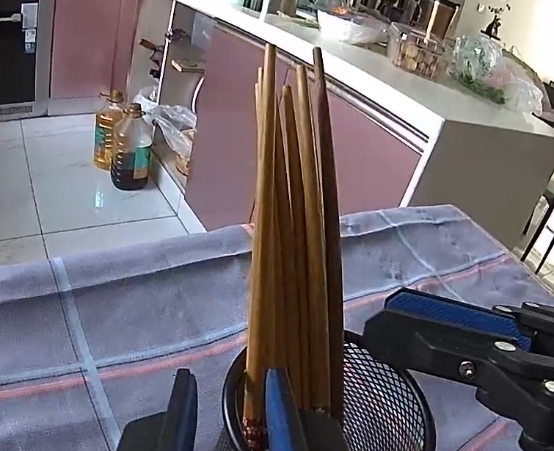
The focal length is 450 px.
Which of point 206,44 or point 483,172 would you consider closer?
point 483,172

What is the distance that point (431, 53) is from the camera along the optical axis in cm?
91.1

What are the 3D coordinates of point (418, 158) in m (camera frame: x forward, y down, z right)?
(0.718, -0.113, 0.235)

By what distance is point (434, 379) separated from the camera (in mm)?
318

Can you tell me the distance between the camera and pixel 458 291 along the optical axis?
0.427m

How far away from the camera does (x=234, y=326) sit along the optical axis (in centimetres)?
31.1

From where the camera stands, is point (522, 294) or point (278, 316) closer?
point (278, 316)

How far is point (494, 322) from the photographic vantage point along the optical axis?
15.4 centimetres

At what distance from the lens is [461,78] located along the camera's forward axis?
1056mm

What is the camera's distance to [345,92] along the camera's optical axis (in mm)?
843

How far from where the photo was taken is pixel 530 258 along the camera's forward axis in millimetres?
2470

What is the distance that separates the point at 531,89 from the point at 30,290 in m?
1.154

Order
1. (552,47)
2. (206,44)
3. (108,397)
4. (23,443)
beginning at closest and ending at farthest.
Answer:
(23,443) < (108,397) < (206,44) < (552,47)

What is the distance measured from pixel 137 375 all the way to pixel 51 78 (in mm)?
2253

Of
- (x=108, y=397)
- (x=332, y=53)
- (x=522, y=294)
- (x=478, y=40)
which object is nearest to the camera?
(x=108, y=397)

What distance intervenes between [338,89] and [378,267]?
54.0 centimetres

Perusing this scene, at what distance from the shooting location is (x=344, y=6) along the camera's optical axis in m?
1.463

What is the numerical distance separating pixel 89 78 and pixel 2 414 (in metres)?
2.308

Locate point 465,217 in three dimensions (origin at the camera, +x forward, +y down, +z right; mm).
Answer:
(573, -15, 255)

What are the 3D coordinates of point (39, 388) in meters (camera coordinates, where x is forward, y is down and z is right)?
(0.226, 0.094, -0.138)

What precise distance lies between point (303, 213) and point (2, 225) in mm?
1561

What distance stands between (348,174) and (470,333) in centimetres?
74.2

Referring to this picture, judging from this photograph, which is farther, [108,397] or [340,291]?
[108,397]
